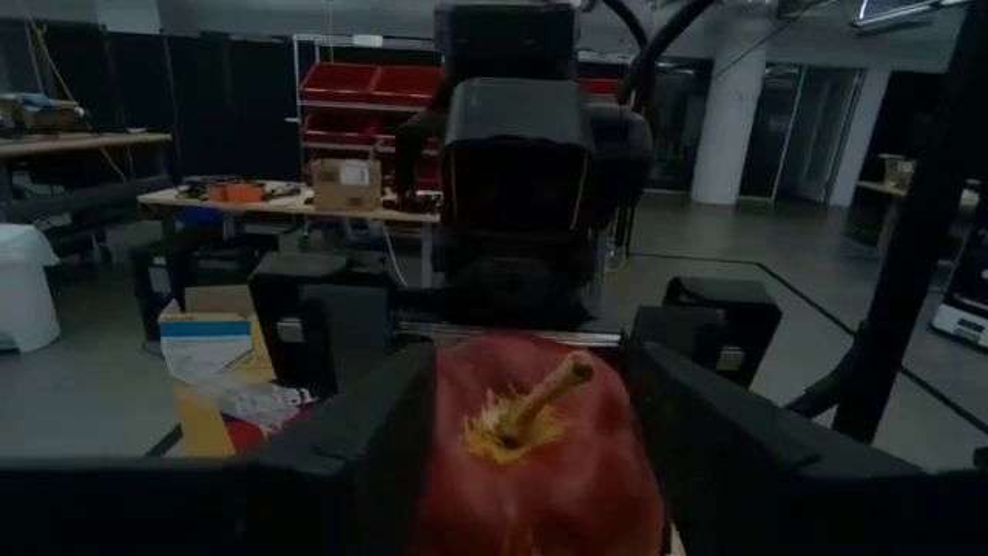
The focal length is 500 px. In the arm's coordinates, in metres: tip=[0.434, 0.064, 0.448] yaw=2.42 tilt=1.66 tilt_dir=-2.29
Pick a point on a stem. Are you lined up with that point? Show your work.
Stem: at (575, 371)
Going straight down, the gripper lands at: (540, 404)
Offset right in the image ≈ 0.007 m
Offset up in the image ≈ -0.003 m
Image right, in the arm's axes = (cos(yaw), sin(yaw)) = (cos(2.42), sin(2.42)) = (-0.751, 0.661)
Image up, in the arm's axes = (-sin(yaw), cos(yaw)) = (-0.661, -0.751)
Move = offset right × image right + offset up × image up = 0.007 × (-0.751, 0.661) + (-0.003) × (-0.661, -0.751) = (-0.003, 0.007) m
Target = tip + move = (0.434, 0.064) + (-0.003, 0.007) = (0.431, 0.071) m
Distance to move = √((-0.003)² + 0.007²) = 0.008 m
Lined up (within 0.02 m)? 0.008 < 0.02, so yes
